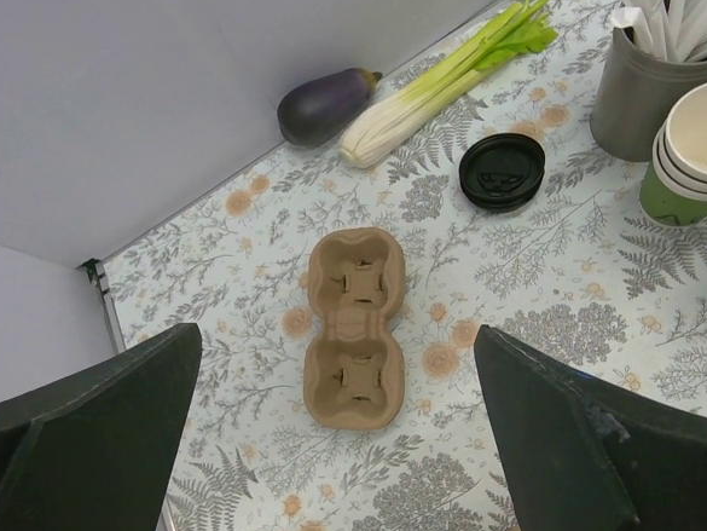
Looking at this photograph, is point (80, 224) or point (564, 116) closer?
point (564, 116)

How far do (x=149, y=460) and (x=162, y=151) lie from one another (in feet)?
1.909

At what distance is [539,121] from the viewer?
1.897 feet

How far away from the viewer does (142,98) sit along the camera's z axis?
1.795 feet

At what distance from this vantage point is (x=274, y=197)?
65.8cm

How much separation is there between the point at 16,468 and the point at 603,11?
72.7cm

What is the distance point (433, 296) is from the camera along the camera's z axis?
551 mm

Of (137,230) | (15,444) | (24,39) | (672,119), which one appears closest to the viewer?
(15,444)

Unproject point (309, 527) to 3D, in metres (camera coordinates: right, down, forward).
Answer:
(-0.048, 0.290, 0.513)

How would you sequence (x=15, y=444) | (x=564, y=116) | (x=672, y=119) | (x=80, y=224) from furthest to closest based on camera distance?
(x=80, y=224)
(x=564, y=116)
(x=672, y=119)
(x=15, y=444)

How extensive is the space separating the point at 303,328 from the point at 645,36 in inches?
17.37

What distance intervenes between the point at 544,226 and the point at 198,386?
466 mm

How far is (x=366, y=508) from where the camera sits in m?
0.502

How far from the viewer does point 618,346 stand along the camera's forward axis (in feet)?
1.577

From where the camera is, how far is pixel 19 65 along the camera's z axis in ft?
1.509

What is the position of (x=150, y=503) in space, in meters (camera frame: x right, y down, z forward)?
(-0.049, 0.057, 0.110)

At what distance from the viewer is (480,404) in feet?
1.646

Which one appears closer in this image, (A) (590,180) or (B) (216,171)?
(A) (590,180)

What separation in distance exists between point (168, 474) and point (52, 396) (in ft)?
0.159

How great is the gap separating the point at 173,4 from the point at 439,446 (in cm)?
53.4

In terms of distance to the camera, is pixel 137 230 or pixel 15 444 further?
pixel 137 230

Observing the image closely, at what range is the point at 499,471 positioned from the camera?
477mm

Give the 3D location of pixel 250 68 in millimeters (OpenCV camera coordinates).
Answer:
(-125, -239, 578)
